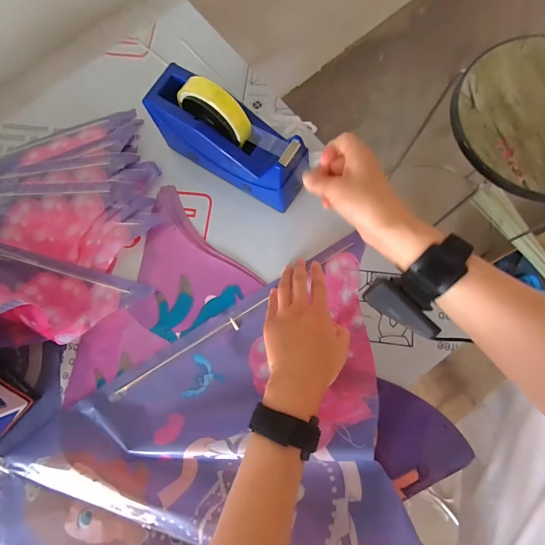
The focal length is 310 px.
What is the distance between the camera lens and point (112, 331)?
403 mm

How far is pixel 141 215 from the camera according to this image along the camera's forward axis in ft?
1.40

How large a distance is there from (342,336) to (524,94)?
0.48m

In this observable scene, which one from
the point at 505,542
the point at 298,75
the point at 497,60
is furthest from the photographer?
the point at 298,75

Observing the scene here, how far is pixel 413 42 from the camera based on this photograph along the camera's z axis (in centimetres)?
103.6

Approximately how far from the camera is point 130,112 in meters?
0.48

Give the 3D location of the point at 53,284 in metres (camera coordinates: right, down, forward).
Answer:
(-0.296, 0.016, 0.412)

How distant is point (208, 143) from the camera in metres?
0.36

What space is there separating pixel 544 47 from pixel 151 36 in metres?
0.64

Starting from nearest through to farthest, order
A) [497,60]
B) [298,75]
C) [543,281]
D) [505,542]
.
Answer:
[505,542] → [497,60] → [543,281] → [298,75]

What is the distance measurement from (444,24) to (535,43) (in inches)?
28.98

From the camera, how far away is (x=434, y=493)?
0.73 meters

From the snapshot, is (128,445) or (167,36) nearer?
(128,445)

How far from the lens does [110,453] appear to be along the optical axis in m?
0.36

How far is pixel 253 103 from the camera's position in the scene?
46.6cm

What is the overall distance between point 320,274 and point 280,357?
0.12 meters

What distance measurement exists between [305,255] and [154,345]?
22.9 cm

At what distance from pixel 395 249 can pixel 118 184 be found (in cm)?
36.2

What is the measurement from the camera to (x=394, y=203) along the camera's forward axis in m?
0.27

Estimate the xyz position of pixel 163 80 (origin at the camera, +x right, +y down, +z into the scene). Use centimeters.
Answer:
(-13.1, -23.1, 36.7)

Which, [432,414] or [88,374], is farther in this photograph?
[88,374]

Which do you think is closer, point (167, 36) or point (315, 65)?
point (167, 36)

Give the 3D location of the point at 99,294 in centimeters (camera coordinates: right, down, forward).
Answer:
(-23.3, 3.0, 41.2)
